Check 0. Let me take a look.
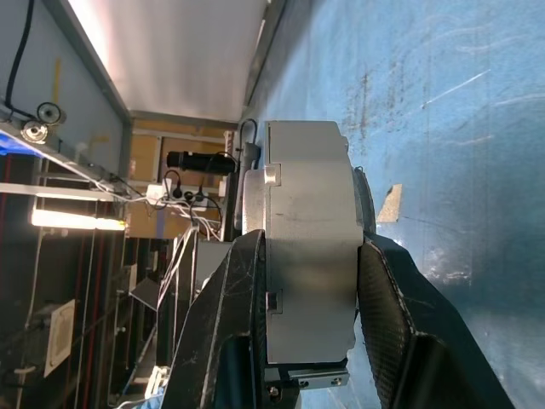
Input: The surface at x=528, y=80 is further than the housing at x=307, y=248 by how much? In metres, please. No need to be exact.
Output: Looks like 0.04 meters.
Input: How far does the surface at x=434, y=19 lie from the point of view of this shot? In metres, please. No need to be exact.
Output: 0.19 meters from the camera.
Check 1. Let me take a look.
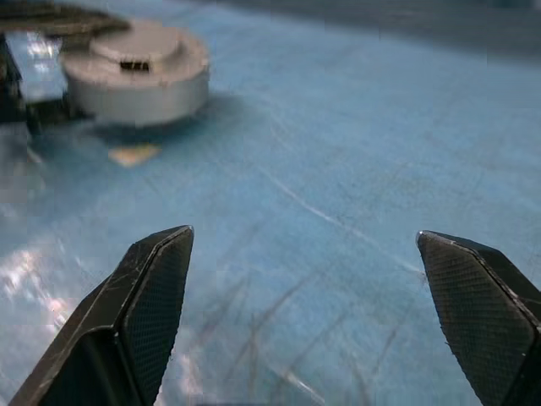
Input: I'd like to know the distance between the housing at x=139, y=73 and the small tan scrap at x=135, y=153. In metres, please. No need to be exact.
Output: roughly 0.05 meters
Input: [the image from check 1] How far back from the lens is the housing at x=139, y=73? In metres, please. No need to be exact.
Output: Close to 0.20 meters.
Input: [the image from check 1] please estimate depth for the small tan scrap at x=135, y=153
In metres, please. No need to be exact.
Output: The camera is 0.23 meters from the small tan scrap at x=135, y=153.
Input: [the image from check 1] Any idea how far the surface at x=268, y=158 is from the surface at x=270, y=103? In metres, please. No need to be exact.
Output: It's about 0.07 meters.
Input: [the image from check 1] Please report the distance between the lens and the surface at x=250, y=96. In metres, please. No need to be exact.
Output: About 0.28 meters.
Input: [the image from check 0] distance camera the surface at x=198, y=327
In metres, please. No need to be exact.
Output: The depth is 0.06 meters.
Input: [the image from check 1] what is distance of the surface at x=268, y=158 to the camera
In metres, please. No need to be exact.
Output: 0.22 meters or so.
